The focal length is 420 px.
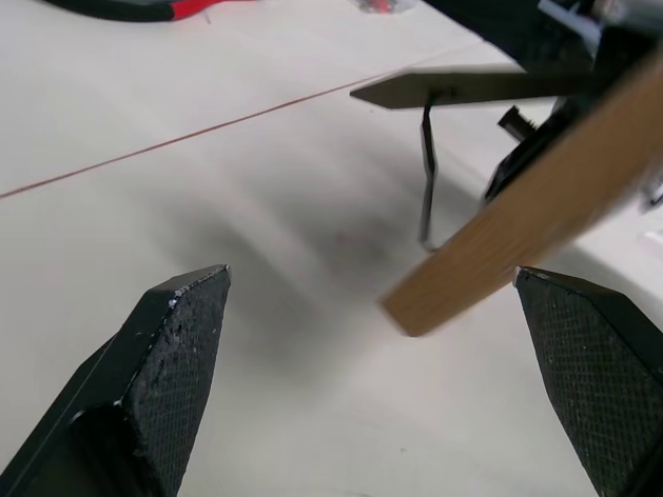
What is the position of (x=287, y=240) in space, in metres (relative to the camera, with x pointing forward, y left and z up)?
(0.240, 0.025, 0.005)

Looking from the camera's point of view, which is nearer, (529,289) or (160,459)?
(160,459)

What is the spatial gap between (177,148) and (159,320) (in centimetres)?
22.0

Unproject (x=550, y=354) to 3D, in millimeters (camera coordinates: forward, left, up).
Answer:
(86, -46, -22)

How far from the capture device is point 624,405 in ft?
0.21

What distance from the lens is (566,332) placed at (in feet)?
0.26

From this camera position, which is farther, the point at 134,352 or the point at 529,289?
the point at 529,289

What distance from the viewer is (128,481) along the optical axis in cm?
6.0

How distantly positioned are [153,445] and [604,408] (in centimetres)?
7.2

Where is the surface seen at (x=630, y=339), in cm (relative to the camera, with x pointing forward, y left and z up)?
(6.4, -4.7, -1.4)

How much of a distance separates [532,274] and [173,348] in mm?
76

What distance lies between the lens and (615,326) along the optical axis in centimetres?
6.7

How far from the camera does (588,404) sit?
7.3 cm

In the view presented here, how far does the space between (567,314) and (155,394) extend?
7.5 centimetres

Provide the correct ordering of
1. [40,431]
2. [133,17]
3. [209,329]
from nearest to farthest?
[40,431]
[209,329]
[133,17]

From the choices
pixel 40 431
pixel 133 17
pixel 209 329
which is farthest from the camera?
pixel 133 17

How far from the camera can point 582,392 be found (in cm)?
7.5

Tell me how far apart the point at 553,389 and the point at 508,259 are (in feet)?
0.14

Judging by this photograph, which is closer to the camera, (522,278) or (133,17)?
(522,278)

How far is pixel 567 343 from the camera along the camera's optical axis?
80 mm

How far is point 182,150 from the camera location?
0.26 meters

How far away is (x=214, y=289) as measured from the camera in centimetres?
9.0
